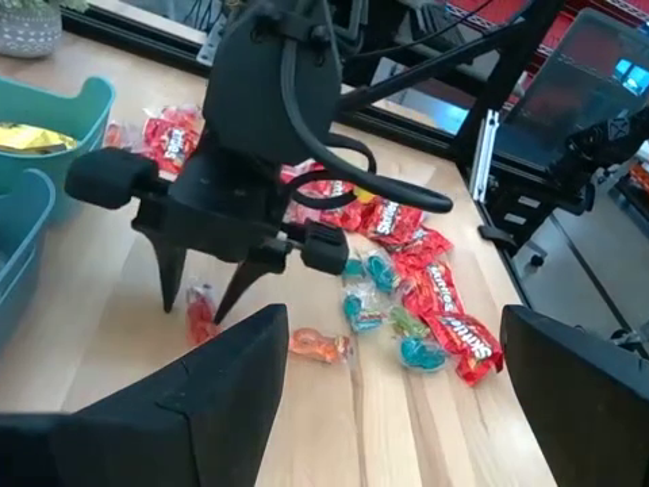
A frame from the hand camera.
Range to the surface at (381,424) in meters? Answer in JSON.
Answer:
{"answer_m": 0.326}
Please report the distance between the lens and the surface at (573,452). Report lengths in meters. Answer in JSON.
Answer:
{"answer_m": 0.073}
Which is nearest the camera out of the surface at (4,438) and the red candy near (199,322)? Answer in JSON.
Answer:
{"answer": "surface at (4,438)"}
